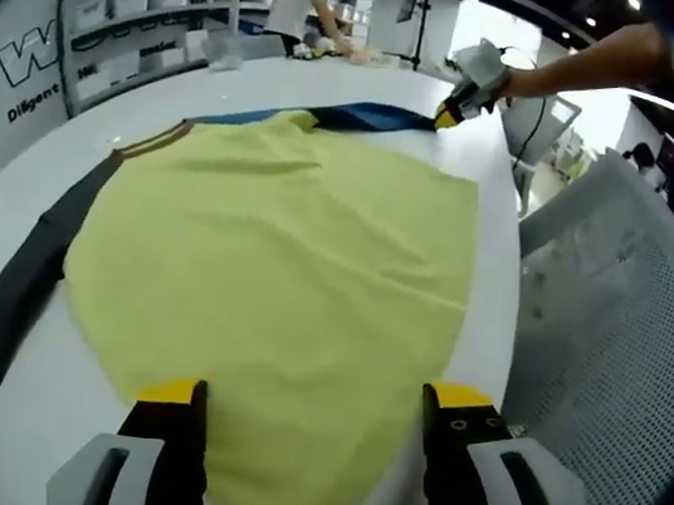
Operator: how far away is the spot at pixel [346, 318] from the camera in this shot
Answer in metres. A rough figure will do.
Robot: About 0.15 m from the camera.
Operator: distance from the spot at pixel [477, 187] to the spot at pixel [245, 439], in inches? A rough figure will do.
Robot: Roughly 13 in in a straight line.
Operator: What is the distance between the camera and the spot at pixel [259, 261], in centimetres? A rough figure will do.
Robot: About 17 cm.
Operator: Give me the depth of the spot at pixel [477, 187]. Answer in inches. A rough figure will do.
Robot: Looks like 12 in.
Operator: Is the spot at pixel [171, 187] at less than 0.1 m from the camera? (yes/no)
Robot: no
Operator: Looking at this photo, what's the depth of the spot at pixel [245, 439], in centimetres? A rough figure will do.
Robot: Around 9 cm.
